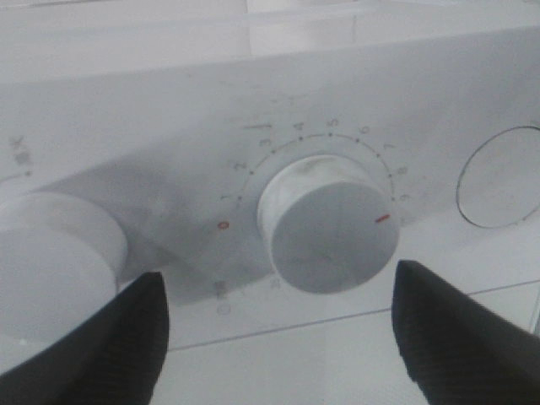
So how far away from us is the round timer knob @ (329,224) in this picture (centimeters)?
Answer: The round timer knob @ (329,224) lies at roughly 11.1 centimetres from the camera.
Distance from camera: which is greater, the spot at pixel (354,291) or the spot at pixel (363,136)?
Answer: When the spot at pixel (354,291) and the spot at pixel (363,136) are compared by camera distance, the farther is the spot at pixel (354,291).
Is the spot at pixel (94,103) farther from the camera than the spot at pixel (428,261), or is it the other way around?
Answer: When the spot at pixel (94,103) and the spot at pixel (428,261) are compared by camera distance, the farther is the spot at pixel (428,261).
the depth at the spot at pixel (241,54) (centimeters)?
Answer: The spot at pixel (241,54) has a depth from the camera of 10.7 centimetres.
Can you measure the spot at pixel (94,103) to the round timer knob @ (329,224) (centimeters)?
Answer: Taking depth into account, the spot at pixel (94,103) and the round timer knob @ (329,224) are 6.6 centimetres apart.
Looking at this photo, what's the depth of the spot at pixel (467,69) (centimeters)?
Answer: In camera coordinates, the spot at pixel (467,69) has a depth of 11.6 centimetres.
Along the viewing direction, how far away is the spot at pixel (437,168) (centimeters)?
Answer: The depth of the spot at pixel (437,168) is 12.7 centimetres.
